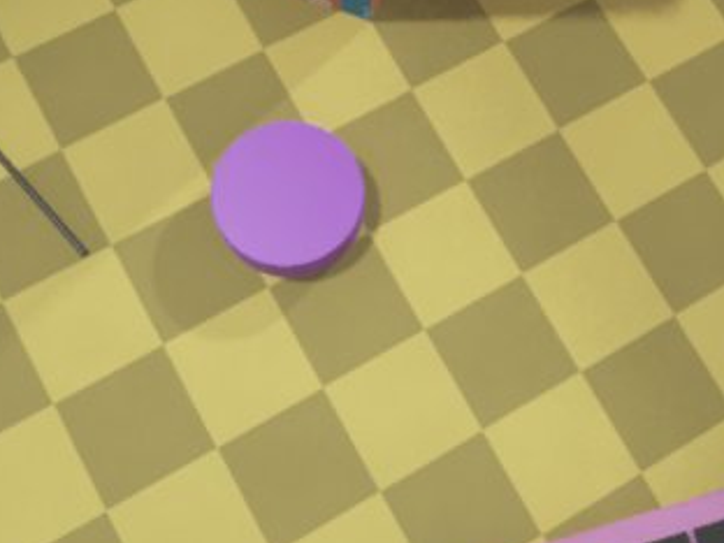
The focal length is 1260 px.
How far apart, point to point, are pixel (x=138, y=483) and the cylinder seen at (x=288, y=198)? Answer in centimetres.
11.3

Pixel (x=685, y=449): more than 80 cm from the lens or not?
no

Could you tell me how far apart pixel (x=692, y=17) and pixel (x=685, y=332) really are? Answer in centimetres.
13.1

